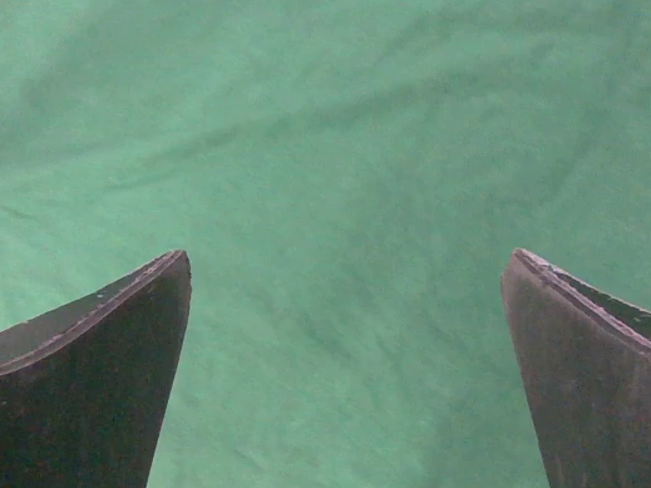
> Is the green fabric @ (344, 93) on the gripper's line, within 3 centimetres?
No
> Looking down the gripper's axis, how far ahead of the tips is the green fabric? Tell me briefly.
Estimated 16 centimetres.
